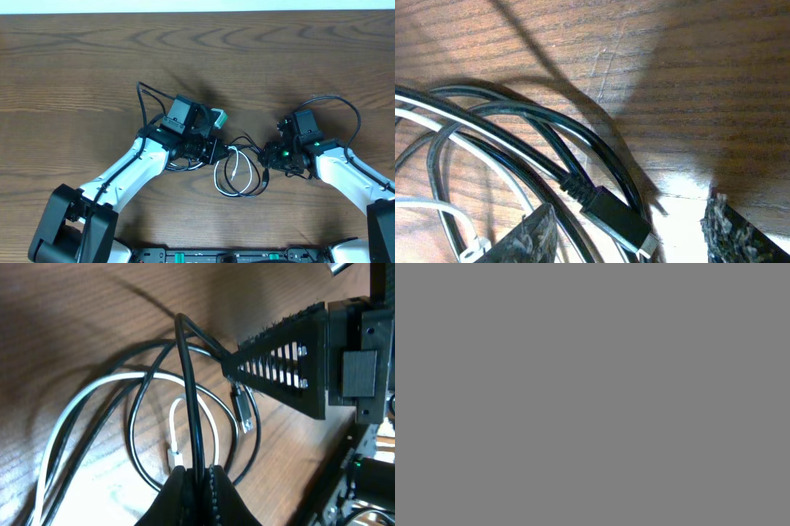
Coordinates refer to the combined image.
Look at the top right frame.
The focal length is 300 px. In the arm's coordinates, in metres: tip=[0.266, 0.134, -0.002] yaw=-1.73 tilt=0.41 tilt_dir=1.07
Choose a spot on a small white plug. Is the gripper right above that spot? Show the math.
Small white plug: pixel (470, 251)
Going straight down, the gripper lands at: (627, 231)
Gap right in the image ≈ -0.092 m
Gap up in the image ≈ -0.047 m
Image right, in the arm's axes = (cos(yaw), sin(yaw)) = (cos(-1.73), sin(-1.73)) = (-0.159, -0.987)
Image up, in the arm's axes = (-sin(yaw), cos(yaw)) = (0.987, -0.159)
Move = gap right × image right + gap up × image up = -0.092 × (-0.159, -0.987) + (-0.047) × (0.987, -0.159) = (-0.032, 0.098) m
New position = tip + move = (0.266, 0.134) + (-0.032, 0.098) = (0.234, 0.232) m
Length of the move = √((-0.032)² + 0.098²) = 0.103 m
Lined up (within 0.02 m)? 0.103 ≥ 0.02, so no
